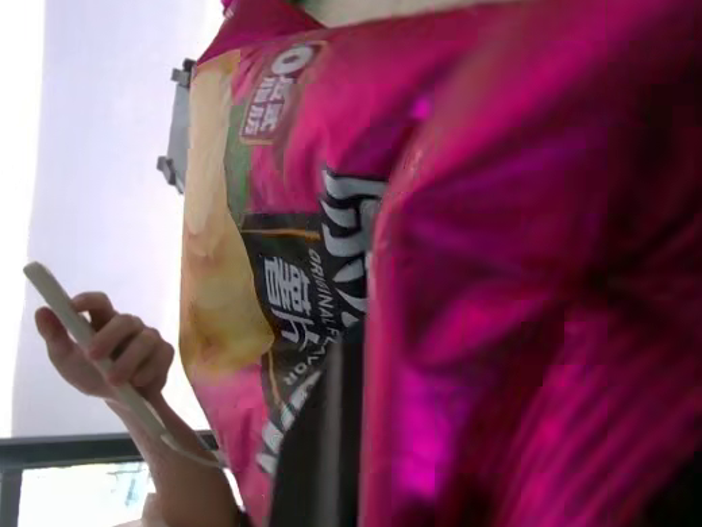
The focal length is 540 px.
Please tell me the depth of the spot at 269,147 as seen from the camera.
It's 10.3 cm away.

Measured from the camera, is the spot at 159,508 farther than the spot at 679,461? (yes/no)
yes

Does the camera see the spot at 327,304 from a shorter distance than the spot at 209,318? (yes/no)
yes

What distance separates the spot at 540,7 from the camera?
The camera is 7.9 cm from the spot at 540,7.

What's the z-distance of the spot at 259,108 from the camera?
Estimated at 10.8 cm.

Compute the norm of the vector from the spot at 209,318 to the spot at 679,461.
~10.8 cm

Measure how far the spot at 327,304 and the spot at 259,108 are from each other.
Roughly 4.2 cm.

